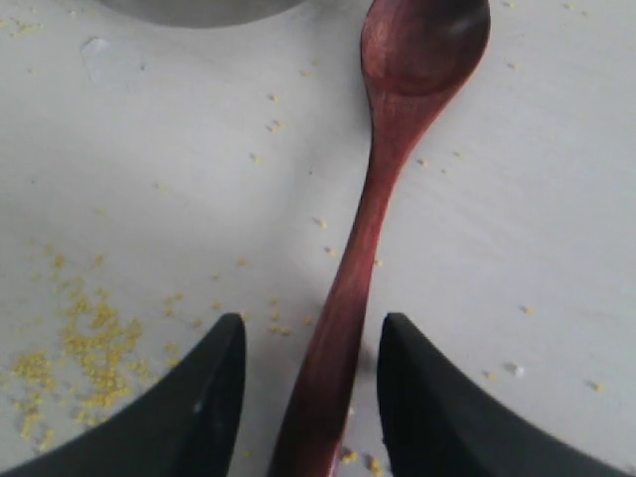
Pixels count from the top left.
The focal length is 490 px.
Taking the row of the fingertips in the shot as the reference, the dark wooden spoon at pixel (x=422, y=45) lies above it.
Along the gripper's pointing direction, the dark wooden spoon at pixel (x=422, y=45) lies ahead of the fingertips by 67 mm.
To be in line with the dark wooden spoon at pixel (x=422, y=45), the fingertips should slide 36 mm right.
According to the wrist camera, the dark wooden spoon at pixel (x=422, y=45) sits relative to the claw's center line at 68 mm up.
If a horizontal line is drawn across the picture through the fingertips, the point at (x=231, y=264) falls above it.
